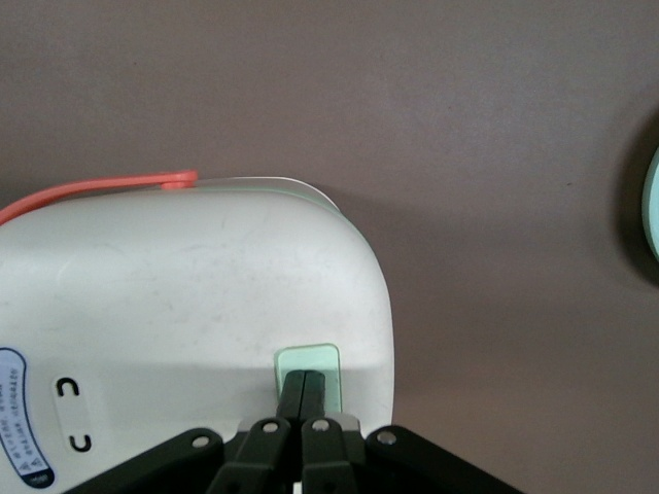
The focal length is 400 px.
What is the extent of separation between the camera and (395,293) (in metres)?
0.349

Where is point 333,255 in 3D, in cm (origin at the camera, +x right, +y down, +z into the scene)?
(0.0, 0.3, 15.5)

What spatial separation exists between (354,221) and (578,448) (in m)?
0.332

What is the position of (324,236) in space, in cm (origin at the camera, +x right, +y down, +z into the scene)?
(-0.4, -0.5, 15.5)

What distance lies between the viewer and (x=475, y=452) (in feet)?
1.292

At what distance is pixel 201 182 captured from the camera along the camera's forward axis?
309mm

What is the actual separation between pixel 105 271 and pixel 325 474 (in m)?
0.112

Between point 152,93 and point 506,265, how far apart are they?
32.2 cm

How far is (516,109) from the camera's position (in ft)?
1.048

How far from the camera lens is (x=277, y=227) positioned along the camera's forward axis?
15.2 centimetres

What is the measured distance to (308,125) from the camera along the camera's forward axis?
0.311m

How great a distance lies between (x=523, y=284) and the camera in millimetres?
355

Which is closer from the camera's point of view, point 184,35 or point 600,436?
point 184,35

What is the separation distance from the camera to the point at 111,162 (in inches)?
12.11

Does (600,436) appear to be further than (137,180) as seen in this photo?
Yes

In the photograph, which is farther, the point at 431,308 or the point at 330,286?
the point at 431,308

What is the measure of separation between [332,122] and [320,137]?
0.014 meters

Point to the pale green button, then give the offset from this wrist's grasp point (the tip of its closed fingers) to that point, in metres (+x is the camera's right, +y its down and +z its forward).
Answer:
(307,360), offset (-0.001, -0.009, 0.002)
